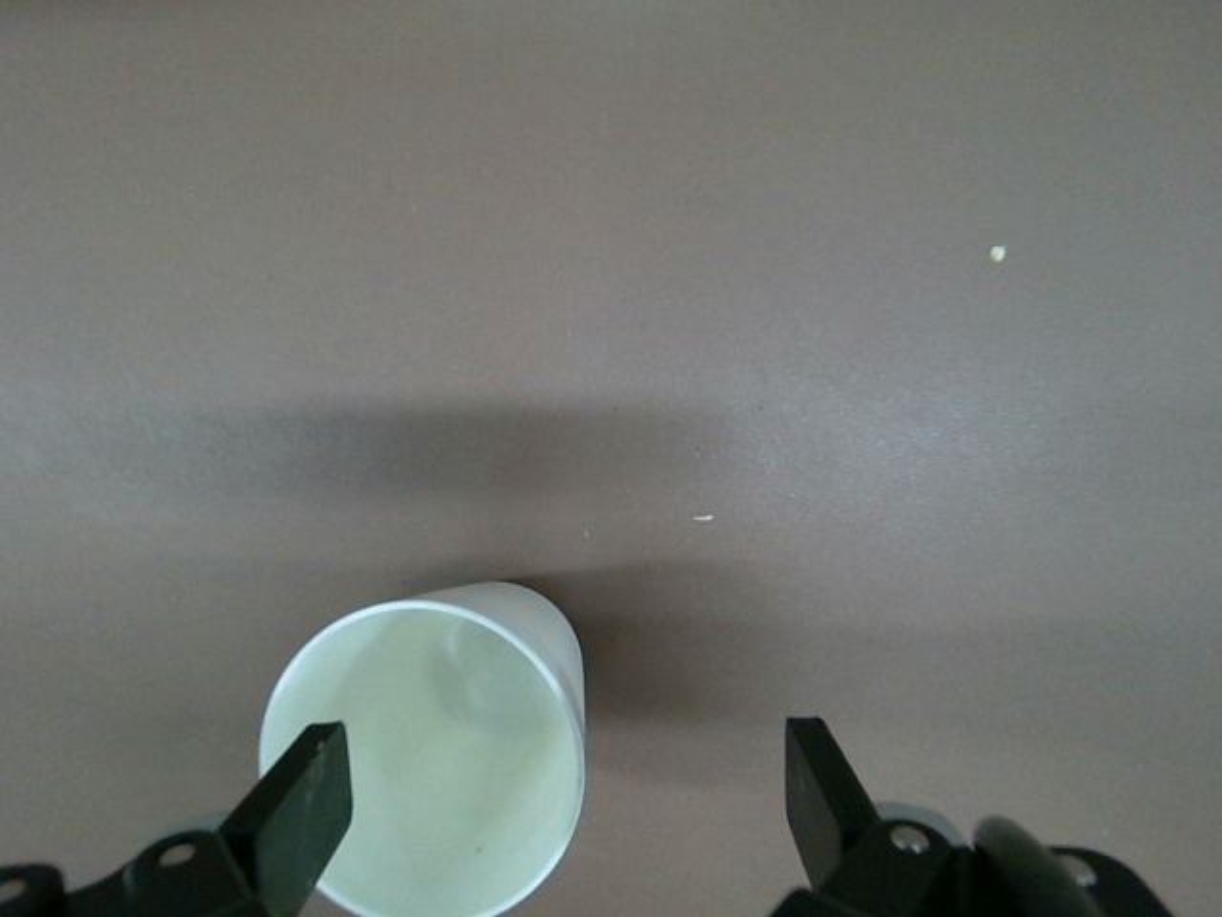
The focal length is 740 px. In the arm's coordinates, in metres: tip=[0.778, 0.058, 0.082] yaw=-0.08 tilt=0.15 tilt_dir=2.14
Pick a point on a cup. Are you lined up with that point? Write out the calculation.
Cup: pixel (455, 688)
Going straight down, the gripper lands at: (575, 710)
Error right in the picture ≈ -0.051 m
Error up in the picture ≈ -0.016 m, ignoring height (the point only appears above the landing spot because of the viewpoint)
Picture right, in the arm's axes = (cos(yaw), sin(yaw)) = (cos(-0.08), sin(-0.08)) = (0.997, -0.080)
Picture up, in the arm's axes = (-sin(yaw), cos(yaw)) = (0.080, 0.997)
Move = error right * picture right + error up * picture up = -0.051 * (0.997, -0.080) + (-0.016) * (0.080, 0.997) = (-0.052, -0.012) m
Goal = tip + move = (0.778, 0.058) + (-0.052, -0.012) = (0.726, 0.046) m
Distance to move = sqrt((-0.052)^2 + (-0.012)^2) = 0.053 m
Lined up (within 0.02 m)? 0.053 >= 0.02, so no
